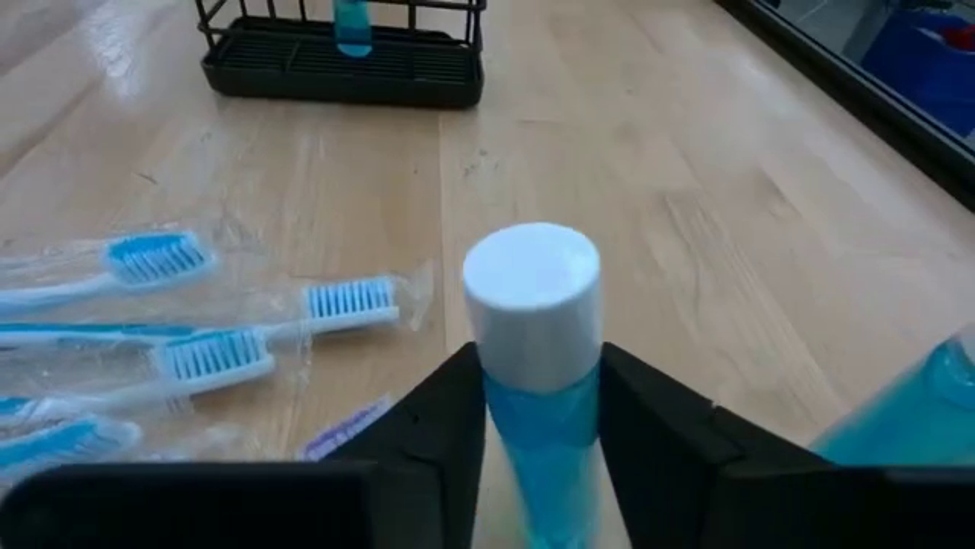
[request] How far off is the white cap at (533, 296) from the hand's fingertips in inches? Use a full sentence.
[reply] The white cap at (533, 296) sits 1.4 inches from the gripper's fingertips.
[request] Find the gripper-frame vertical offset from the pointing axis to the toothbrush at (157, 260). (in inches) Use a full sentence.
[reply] The gripper's vertical error to the toothbrush at (157, 260), expressed in its own frame, is 0.4 inches up.
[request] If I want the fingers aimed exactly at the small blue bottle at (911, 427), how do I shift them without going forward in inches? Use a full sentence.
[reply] Before approaching the small blue bottle at (911, 427), the arm must first move 3.3 inches right and 0.5 inches down.
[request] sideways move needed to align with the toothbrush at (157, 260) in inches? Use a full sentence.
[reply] Measured sideways from the fingers, the position of the toothbrush at (157, 260) is 4.2 inches left.
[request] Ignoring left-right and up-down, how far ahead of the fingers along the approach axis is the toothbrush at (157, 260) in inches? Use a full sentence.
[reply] Only counting the approach direction, the toothbrush at (157, 260) is forward of the fingertip plane by 1.5 inches.
